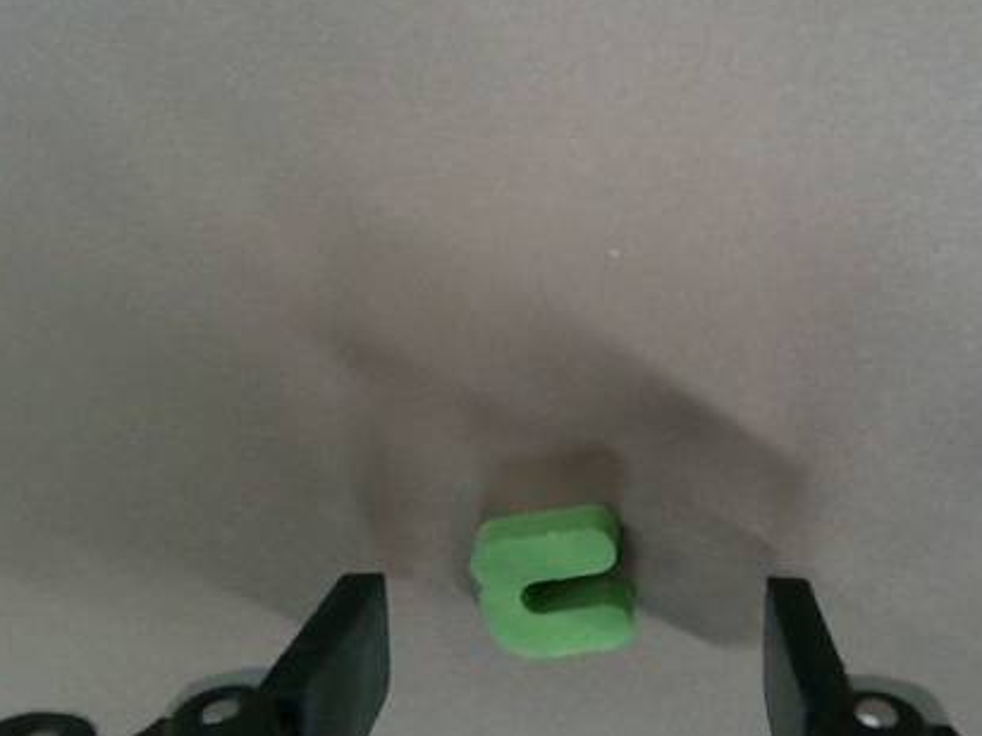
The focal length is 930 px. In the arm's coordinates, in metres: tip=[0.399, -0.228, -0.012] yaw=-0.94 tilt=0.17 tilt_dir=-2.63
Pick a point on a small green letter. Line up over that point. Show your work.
Small green letter: pixel (553, 603)
Spot straight below the gripper: (573, 652)
Offset right in the image ≈ -0.002 m
Offset up in the image ≈ 0.013 m
Image right, in the arm's axes = (cos(yaw), sin(yaw)) = (cos(-0.94), sin(-0.94)) = (0.590, -0.808)
Image up, in the arm's axes = (-sin(yaw), cos(yaw)) = (0.808, 0.590)
Move = offset right × image right + offset up × image up = -0.002 × (0.590, -0.808) + 0.013 × (0.808, 0.590) = (0.009, 0.009) m
Goal = tip + move = (0.399, -0.228) + (0.009, 0.009) = (0.408, -0.219) m
Distance to move = √(0.009² + 0.009²) = 0.013 m
Lined up already (within 0.02 m)? 0.013 < 0.02, so yes
